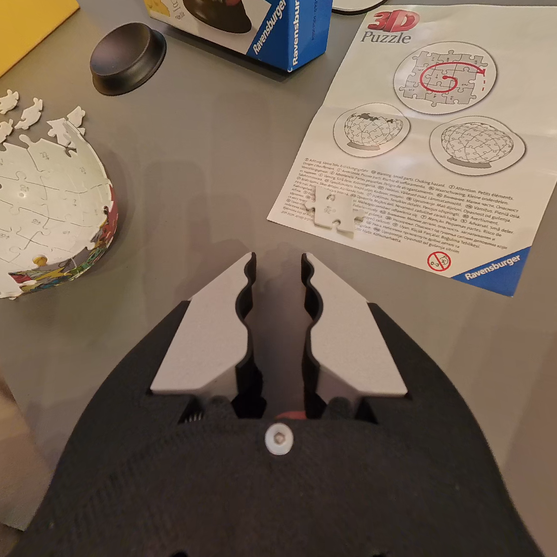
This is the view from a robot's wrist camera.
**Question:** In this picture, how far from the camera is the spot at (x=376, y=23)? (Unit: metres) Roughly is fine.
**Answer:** 0.19

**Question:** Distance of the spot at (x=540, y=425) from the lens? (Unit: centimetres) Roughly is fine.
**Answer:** 11

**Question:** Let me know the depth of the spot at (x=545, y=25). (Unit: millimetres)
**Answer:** 158

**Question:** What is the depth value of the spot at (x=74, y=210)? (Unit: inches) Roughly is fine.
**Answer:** 8

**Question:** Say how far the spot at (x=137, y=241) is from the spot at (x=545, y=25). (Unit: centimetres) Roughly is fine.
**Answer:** 33

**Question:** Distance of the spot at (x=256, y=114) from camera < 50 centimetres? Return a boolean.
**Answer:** true

